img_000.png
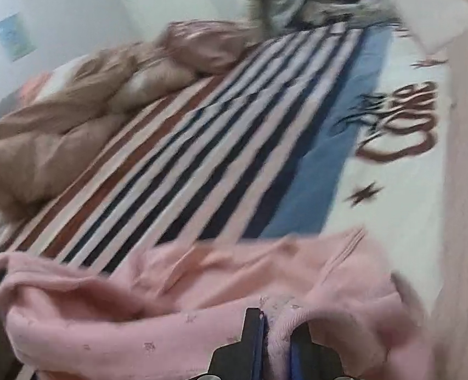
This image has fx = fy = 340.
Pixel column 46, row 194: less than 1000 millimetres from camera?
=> yep
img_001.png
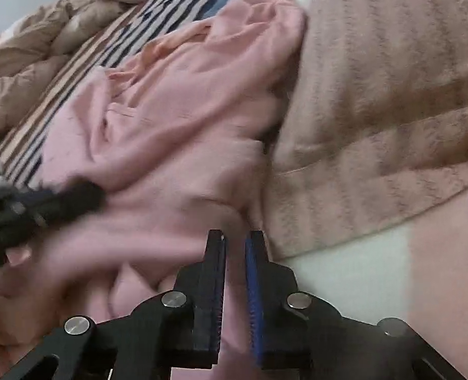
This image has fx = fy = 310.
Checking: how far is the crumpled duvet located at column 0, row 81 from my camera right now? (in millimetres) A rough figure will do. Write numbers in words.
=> six hundred ninety-two millimetres
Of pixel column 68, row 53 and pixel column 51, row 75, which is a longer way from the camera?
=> pixel column 68, row 53
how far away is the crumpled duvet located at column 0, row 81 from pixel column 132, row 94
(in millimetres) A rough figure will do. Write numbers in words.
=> seven hundred thirty-nine millimetres
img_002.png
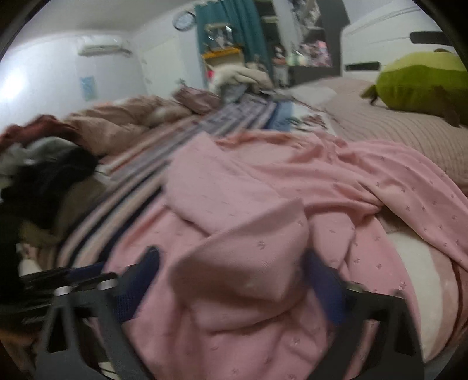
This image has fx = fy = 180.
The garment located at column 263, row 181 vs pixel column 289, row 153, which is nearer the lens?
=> the garment located at column 263, row 181
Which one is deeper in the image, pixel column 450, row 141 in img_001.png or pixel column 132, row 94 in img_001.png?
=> pixel column 132, row 94 in img_001.png
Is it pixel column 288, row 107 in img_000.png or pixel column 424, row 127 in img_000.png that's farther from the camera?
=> pixel column 288, row 107 in img_000.png
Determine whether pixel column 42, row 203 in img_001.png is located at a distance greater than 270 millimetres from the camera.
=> nope
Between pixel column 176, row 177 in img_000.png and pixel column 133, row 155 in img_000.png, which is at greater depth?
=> pixel column 133, row 155 in img_000.png
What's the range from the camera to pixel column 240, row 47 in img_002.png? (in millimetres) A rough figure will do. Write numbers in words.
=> two thousand seventy-two millimetres
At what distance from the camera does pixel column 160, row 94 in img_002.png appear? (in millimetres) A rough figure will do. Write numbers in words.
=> three thousand ten millimetres
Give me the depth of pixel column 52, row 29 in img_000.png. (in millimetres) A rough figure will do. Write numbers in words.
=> two thousand five hundred eighty-four millimetres
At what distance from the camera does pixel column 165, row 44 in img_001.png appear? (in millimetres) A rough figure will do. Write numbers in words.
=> three hundred forty-nine millimetres
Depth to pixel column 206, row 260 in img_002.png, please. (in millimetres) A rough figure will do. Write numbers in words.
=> ninety-eight millimetres
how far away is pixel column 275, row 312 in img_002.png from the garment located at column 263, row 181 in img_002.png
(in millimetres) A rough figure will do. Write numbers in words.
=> one hundred fifty-five millimetres
